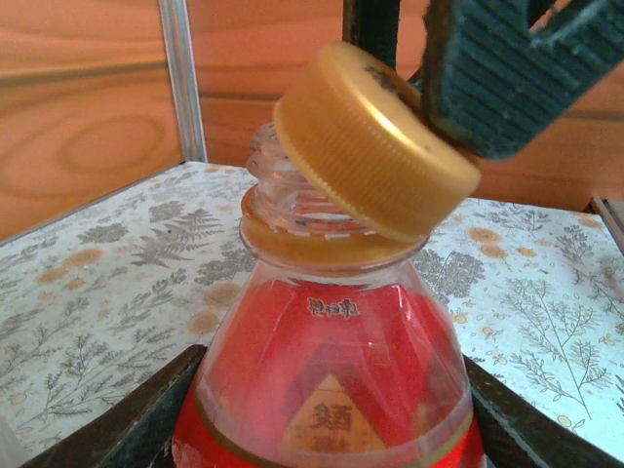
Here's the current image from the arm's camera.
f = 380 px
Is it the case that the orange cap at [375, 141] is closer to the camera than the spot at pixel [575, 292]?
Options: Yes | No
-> Yes
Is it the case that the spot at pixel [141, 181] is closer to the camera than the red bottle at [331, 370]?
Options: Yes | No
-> No
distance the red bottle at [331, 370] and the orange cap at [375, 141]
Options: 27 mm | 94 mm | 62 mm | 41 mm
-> 41 mm
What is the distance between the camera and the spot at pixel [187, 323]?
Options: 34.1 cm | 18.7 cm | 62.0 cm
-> 34.1 cm
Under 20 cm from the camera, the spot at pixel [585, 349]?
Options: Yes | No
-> No
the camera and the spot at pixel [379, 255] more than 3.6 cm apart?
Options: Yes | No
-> Yes
